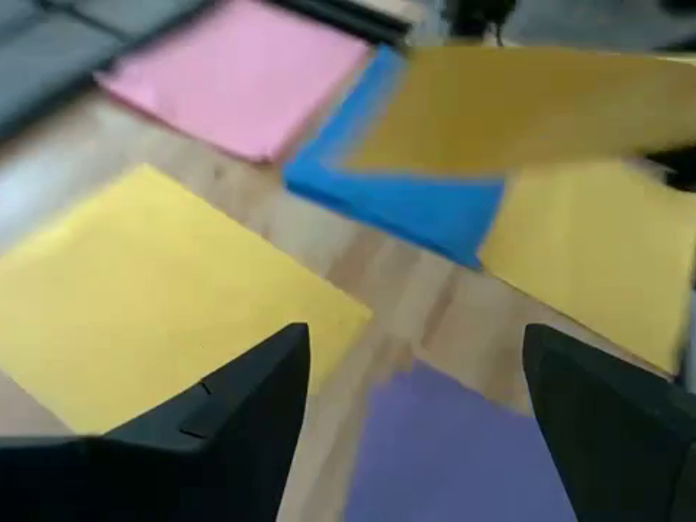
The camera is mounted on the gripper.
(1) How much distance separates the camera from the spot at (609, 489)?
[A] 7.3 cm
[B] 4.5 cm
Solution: A
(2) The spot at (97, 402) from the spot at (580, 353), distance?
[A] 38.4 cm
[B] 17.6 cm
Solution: A
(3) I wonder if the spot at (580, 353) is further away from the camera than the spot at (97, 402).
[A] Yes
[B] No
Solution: B
